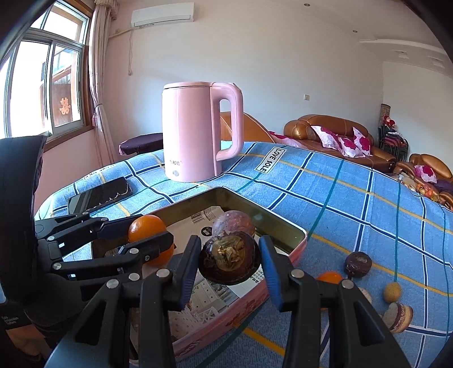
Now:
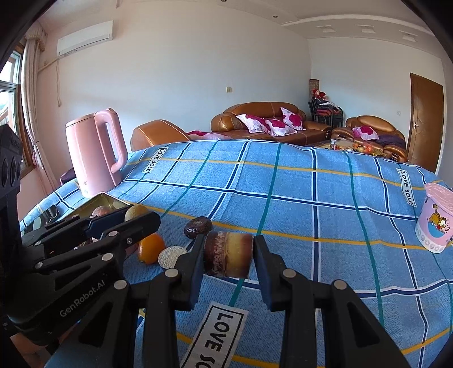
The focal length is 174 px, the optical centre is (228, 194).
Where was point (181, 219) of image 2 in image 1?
[330, 248]
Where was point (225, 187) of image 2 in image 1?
[361, 218]
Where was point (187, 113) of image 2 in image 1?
[263, 111]
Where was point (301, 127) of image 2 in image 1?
[368, 152]
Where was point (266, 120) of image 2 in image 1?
[339, 137]
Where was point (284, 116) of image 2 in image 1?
[355, 137]
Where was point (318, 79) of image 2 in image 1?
[389, 105]
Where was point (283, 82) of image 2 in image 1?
[358, 101]
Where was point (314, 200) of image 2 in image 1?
[423, 249]
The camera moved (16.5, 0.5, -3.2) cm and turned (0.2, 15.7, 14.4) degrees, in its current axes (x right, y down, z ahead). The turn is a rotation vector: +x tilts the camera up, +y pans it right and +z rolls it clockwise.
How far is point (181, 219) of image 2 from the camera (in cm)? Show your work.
Same point in image 1: (330, 248)
Lens distortion: too large to triangulate
Depth by eye ≈ 26.0 cm
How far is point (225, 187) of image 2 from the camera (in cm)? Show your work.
Same point in image 1: (361, 218)
Lens distortion: too large to triangulate
Depth by eye ≈ 31.6 cm
